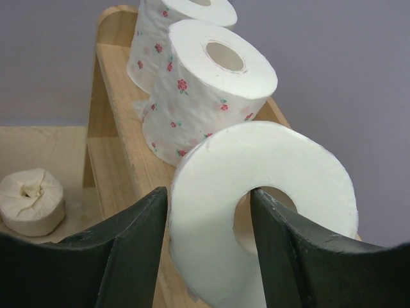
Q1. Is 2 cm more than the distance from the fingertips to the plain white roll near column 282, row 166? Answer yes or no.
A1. No.

